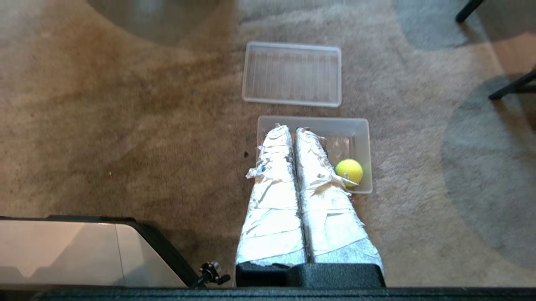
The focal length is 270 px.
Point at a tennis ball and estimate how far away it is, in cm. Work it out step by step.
Location: (349, 169)
Edge pixels: (337, 164), (362, 174)
Size in pixels = sqrt((362 - 337)**2 + (174 - 164)**2) = 27 px
Real size ~ 6.1 cm
Distance from the camera = focal length * real size / size in pixels = 270 * 6.1 / 27 = 61.0 cm
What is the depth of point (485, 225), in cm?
67.7
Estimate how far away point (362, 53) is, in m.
0.79
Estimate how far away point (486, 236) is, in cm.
67.1
